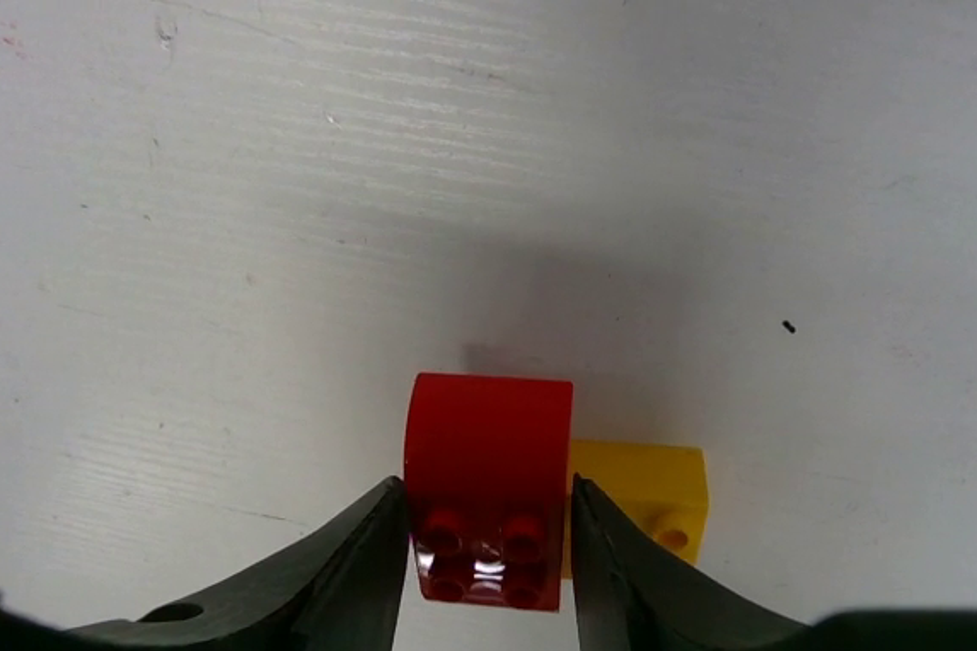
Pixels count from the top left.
<question>To look directly at the yellow lego at (655, 481), should a person facing the camera head-on turn right or left?</question>
<answer>left</answer>
<question>If the image were flipped only top to bottom, which side of the red lego at (488, 438) would the yellow lego at (655, 481) be on, right or left?</question>
<answer>right</answer>
